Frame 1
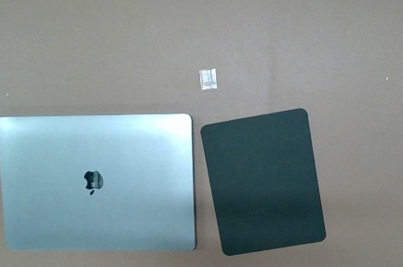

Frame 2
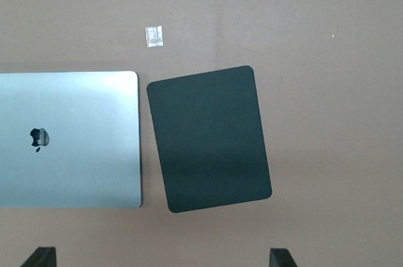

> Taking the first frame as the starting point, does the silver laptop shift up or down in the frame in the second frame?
up
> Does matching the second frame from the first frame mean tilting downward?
yes
